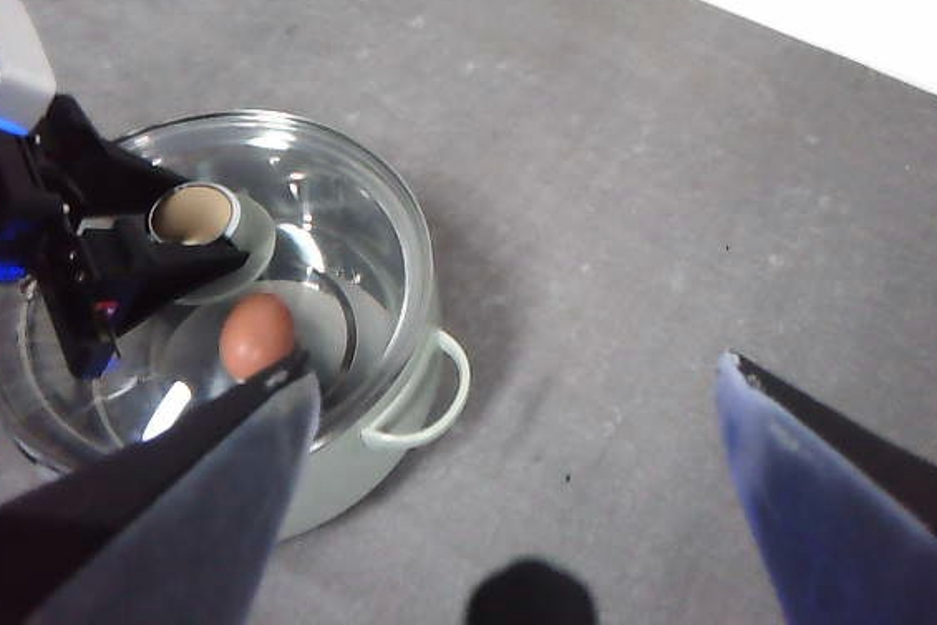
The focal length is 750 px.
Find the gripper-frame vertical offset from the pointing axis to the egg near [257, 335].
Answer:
0.153 metres down
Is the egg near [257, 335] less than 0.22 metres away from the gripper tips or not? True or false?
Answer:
false
